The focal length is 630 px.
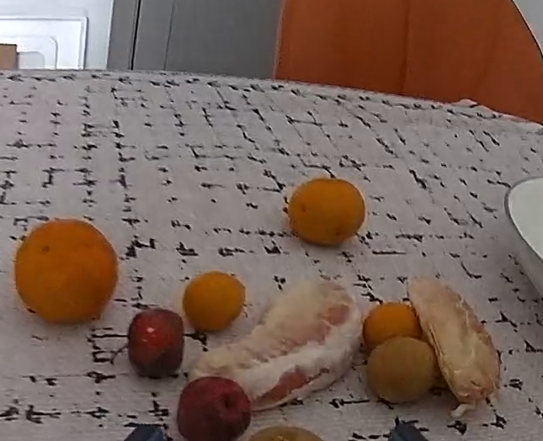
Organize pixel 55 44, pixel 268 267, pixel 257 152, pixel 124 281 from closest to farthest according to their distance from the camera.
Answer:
pixel 124 281 → pixel 268 267 → pixel 257 152 → pixel 55 44

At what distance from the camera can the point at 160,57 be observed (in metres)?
1.708

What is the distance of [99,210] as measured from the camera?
0.305 meters

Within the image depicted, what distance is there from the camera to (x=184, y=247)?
29.7 centimetres

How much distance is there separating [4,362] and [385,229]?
0.724ft

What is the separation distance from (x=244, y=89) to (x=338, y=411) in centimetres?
37.1

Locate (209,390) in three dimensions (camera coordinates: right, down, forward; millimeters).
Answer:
(-20, 53, 191)

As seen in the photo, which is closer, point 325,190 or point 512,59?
point 325,190

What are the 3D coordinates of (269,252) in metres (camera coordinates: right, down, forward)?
(-0.001, 0.015, 0.309)

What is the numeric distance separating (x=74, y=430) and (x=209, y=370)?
51mm

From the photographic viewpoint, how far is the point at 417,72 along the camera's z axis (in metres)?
0.903

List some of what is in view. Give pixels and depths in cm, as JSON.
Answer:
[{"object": "dark red fruit", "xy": [156, 342], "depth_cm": 21.2}]

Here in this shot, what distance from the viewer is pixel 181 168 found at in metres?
0.365

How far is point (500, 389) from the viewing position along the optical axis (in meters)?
0.245

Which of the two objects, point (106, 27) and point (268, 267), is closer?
point (268, 267)

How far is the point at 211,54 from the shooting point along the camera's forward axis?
174.8 cm

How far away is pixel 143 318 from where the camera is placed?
217mm

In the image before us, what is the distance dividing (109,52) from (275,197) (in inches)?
57.42
